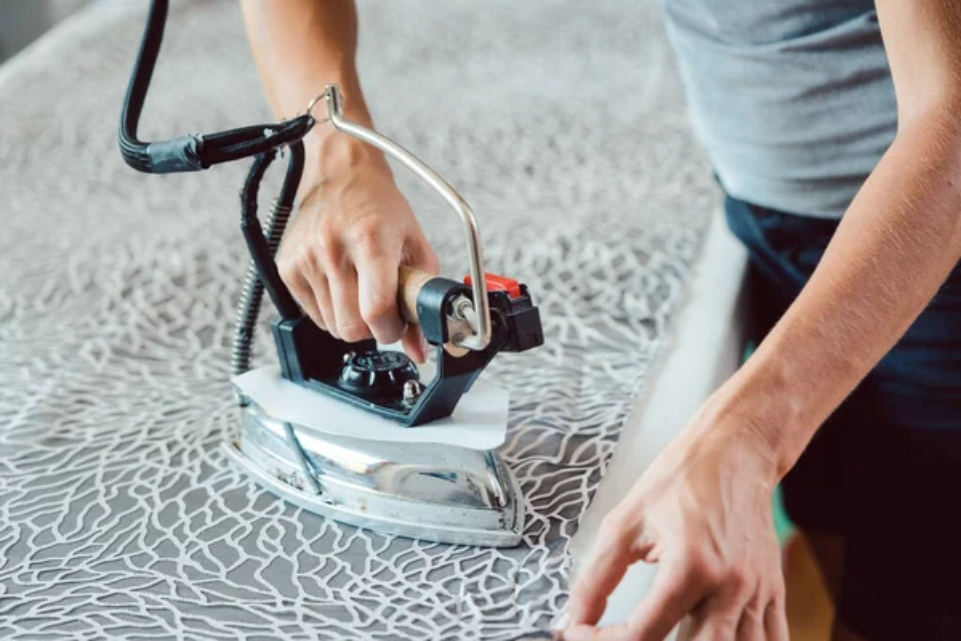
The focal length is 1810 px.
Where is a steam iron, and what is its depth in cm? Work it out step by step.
Pixel: (398, 399)
Endpoints: (375, 528), (436, 175)
Span in pixels = √((436 - 375)² + (528 - 175)²) = 358 px
Actual span ≈ 23.5 cm
Distance from the camera = focal length · actual span / span in pixels = 1810 · 23.5 / 358 = 118.8 cm
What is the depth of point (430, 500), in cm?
117.5
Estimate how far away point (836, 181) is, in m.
1.490
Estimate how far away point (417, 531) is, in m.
1.174
